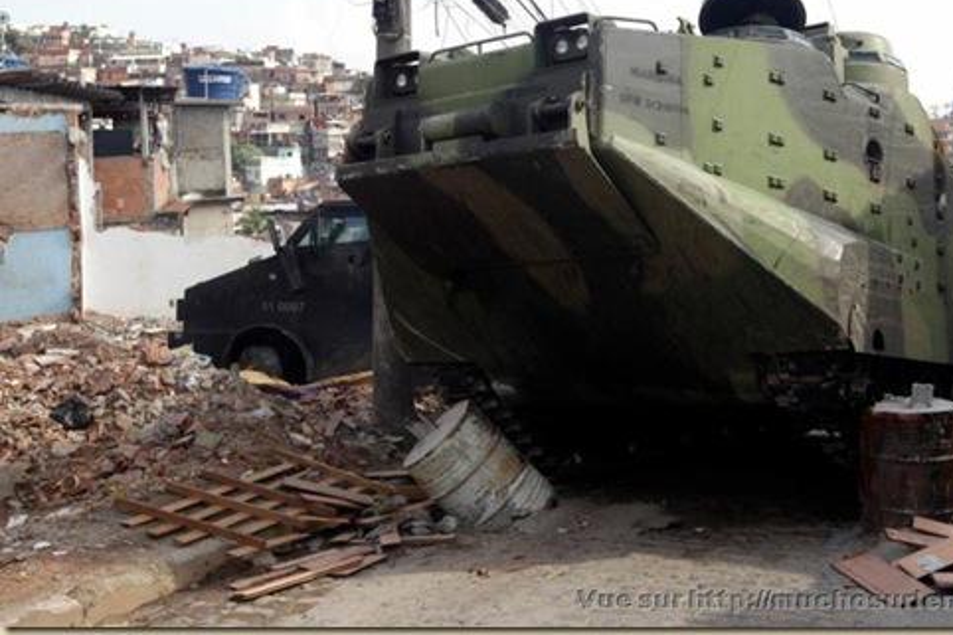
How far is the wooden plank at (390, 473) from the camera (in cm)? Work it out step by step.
Endpoints: (365, 474), (410, 474)
Actual span ≈ 30.6 cm
Span in the image = 410 - 365 = 45 px
Focal length ≈ 1340 px
Depth = focal length · actual span / span in the image = 1340 · 30.6 / 45 = 911.2 cm
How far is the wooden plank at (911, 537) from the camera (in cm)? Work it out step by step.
Endpoints: (884, 531), (936, 542)
Actual span ≈ 28.1 cm
Span in the image = √((936 - 884)² + (542 - 531)²) = 53 px
Depth = focal length · actual span / span in the image = 1340 · 28.1 / 53 = 710.5 cm
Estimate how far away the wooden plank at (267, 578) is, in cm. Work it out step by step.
Endpoints: (228, 587), (296, 570)
Actual span ≈ 37.0 cm
Span in the image = √((296 - 228)² + (587 - 570)²) = 70 px
Depth = focal length · actual span / span in the image = 1340 · 37.0 / 70 = 708.3 cm
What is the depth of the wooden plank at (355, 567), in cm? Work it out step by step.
Endpoints: (332, 577), (385, 553)
Actual span ≈ 31.2 cm
Span in the image = √((385 - 332)² + (577 - 553)²) = 58 px
Depth = focal length · actual span / span in the image = 1340 · 31.2 / 58 = 720.8 cm
